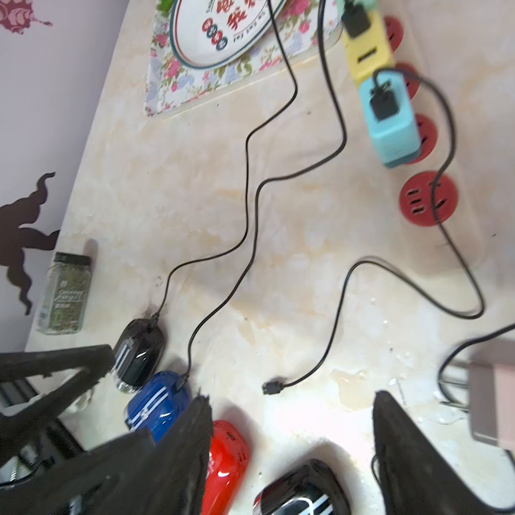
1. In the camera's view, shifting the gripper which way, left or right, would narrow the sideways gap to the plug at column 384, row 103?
right
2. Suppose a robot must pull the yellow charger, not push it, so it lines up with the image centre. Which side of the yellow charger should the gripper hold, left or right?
left
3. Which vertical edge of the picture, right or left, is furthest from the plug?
left
